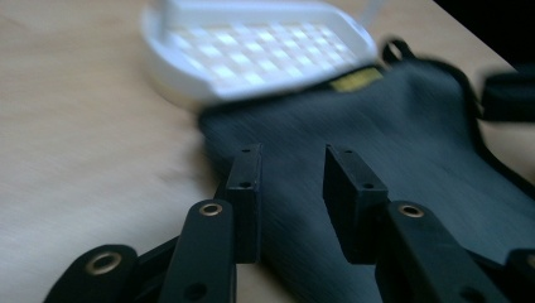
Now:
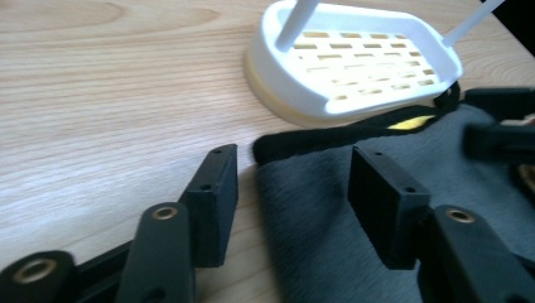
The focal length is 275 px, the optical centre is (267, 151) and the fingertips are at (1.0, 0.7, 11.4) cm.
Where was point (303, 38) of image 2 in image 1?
[199, 31]
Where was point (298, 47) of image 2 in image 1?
[187, 38]
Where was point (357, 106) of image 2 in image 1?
[250, 85]
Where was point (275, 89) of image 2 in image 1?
[164, 78]
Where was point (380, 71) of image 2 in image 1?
[285, 53]
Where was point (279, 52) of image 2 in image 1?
[160, 44]
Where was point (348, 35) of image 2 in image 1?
[253, 25]
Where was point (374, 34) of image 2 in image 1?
[283, 23]
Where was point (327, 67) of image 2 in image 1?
[222, 54]
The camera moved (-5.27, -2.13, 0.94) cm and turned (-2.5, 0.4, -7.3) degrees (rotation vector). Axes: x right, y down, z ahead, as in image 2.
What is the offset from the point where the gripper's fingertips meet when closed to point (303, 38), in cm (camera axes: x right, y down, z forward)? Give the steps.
Match in image 1: (199, 31)
Lens distortion: small
With the camera's turn undone = (199, 31) rotated by (2.5, -0.4, 7.3) degrees = (212, 8)
Disparity in x = 212 - 303 = -91 px
Pixels from centre = 212 - 267 = -55 px
Depth = (focal length * move right - pixels from centre * move ahead) / disparity = (275 * (-5.27) - (-55) * 0.94) / (-91) = (-1449.25 - (-51.7)) / (-91) = -1397.55 / (-91) = 15.4 cm
Right of the camera = (x - centre x) * depth / focal length = (303 - 267) * 15.4 / 275 = 2.0 cm
Down from the camera = (y - centre y) * depth / focal length = (38 - 151) * 15.4 / 275 = -6.3 cm
Offset = (right, down, depth) - fingertips = (2.0, -6.3, 15.4) - (1.0, 0.7, 11.4) = (1.0, -7.0, 4.0) cm
If I closed now, would that point be between the fingertips? no
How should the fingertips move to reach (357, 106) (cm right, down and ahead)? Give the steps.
Match in image 1: (250, 85)
Lens distortion: small
With the camera's turn undone = (250, 85) rotated by (2.5, -0.4, 7.3) degrees = (257, 70)
Disparity in x = 257 - 357 = -100 px
Pixels from centre = 257 - 267 = -10 px
Depth = (focal length * move right - pixels from centre * move ahead) / disparity = (275 * (-5.27) - (-10) * 0.94) / (-100) = (-1449.25 - (-9.4)) / (-100) = -1439.85 / (-100) = 14.4 cm
Right of the camera = (x - centre x) * depth / focal length = (357 - 267) * 14.4 / 275 = 4.7 cm
Down from the camera = (y - centre y) * depth / focal length = (106 - 151) * 14.4 / 275 = -2.4 cm
Offset = (right, down, depth) - fingertips = (4.7, -2.4, 14.4) - (1.0, 0.7, 11.4) = (3.7, -3.1, 3.0) cm
If I closed now, would that point be between the fingertips? no
